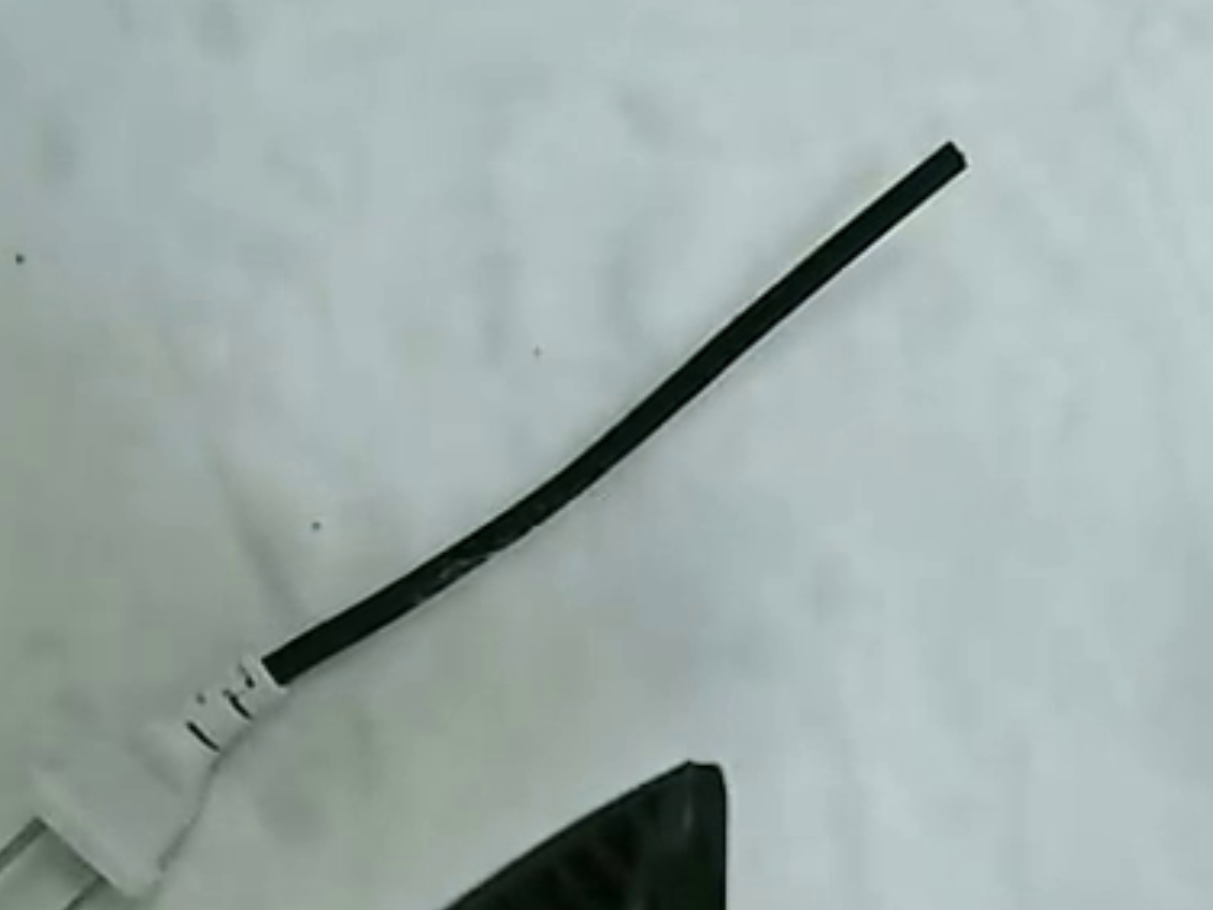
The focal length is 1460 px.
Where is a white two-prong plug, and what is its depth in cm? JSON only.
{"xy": [120, 798], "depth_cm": 22.3}
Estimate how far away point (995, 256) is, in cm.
21.3
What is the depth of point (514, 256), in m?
0.220
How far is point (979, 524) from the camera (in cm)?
21.2
